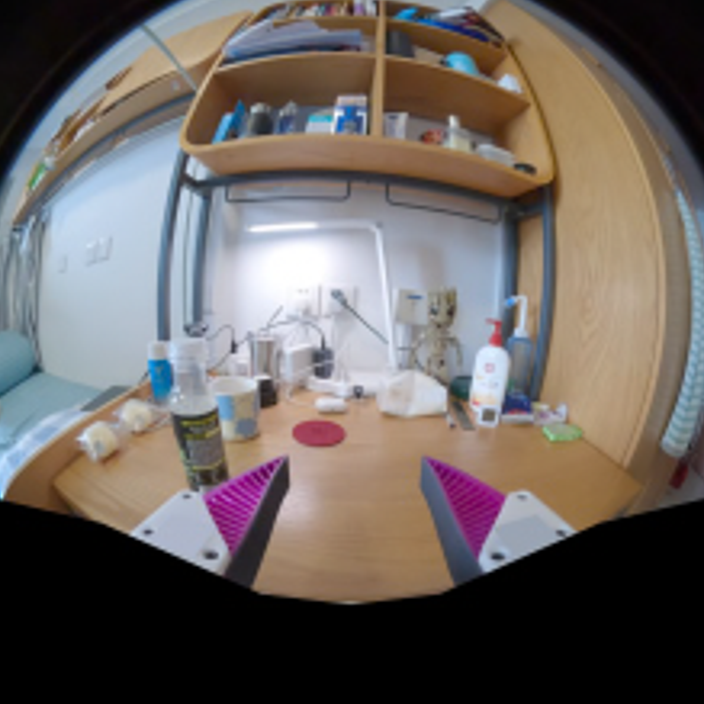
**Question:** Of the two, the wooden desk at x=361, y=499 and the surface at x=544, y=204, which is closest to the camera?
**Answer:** wooden desk at x=361, y=499

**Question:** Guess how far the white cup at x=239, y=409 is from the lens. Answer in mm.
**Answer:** 387

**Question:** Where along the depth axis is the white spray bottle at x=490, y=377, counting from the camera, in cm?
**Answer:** 51.7

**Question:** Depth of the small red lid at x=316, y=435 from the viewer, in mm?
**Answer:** 444

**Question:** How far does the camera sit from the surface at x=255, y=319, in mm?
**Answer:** 725

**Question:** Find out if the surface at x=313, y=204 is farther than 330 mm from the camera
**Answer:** Yes

